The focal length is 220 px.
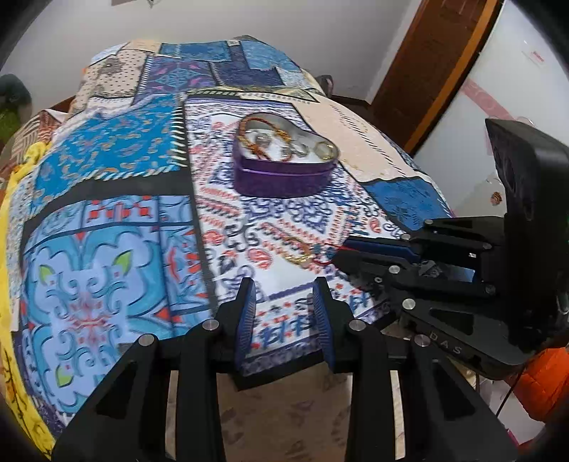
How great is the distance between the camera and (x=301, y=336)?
11.2cm

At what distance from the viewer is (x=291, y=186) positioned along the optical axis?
0.565 feet

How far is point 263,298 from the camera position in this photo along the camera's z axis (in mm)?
131

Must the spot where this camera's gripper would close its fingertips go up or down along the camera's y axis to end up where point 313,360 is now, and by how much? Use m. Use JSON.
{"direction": "down", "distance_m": 0.035}

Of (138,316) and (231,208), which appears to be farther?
(231,208)

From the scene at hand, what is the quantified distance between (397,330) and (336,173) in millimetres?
164

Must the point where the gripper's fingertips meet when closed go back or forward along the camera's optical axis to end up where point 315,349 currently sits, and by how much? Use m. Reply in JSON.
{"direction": "back", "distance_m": 0.025}

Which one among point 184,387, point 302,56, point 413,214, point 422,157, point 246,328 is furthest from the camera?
point 302,56

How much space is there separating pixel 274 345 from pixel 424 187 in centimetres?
27.7

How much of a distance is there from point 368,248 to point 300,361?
0.09m

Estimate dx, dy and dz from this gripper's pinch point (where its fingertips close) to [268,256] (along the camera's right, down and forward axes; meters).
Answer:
(-0.011, -0.016, 0.017)

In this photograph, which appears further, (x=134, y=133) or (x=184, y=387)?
(x=134, y=133)

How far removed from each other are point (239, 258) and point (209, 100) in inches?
9.16

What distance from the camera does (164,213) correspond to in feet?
0.49

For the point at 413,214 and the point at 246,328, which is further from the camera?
the point at 413,214

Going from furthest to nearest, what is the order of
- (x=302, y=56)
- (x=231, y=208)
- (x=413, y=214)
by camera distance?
(x=302, y=56) > (x=413, y=214) > (x=231, y=208)

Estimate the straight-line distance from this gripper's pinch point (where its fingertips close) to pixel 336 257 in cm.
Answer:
4.4

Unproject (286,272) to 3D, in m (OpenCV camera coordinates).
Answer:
(0.001, 0.029, 0.144)

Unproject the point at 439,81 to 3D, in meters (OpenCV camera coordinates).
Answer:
(1.227, -1.174, 1.098)

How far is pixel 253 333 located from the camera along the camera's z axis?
11.3 centimetres

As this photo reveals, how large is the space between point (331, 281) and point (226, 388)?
97mm

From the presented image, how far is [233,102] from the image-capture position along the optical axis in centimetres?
26.8

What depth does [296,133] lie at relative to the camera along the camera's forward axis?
20.7 centimetres

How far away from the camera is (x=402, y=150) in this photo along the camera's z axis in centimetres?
36.3

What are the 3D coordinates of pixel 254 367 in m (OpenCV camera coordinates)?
(-0.016, 0.072, 0.096)

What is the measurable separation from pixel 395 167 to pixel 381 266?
215 mm

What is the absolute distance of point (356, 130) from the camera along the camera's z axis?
32.9cm
